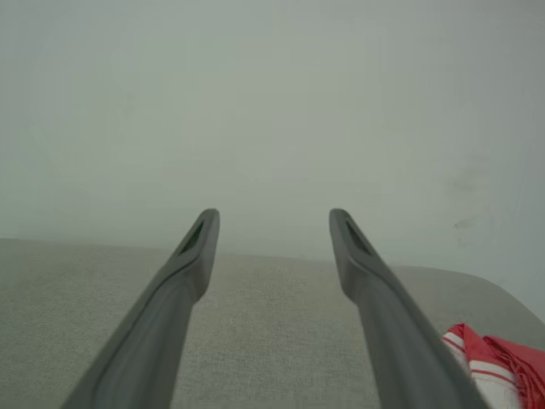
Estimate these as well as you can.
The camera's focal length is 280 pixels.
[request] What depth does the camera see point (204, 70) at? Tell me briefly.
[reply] Its depth is about 0.572 meters.
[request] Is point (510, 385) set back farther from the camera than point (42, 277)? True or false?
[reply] False.
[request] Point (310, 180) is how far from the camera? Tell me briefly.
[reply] It's about 0.617 meters away.
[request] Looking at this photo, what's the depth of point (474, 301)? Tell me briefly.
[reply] Roughly 0.396 meters from the viewpoint.
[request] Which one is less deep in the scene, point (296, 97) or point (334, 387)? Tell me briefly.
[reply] Point (334, 387) is the nearer one.
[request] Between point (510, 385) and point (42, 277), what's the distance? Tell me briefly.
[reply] Best guess: 0.584 meters.
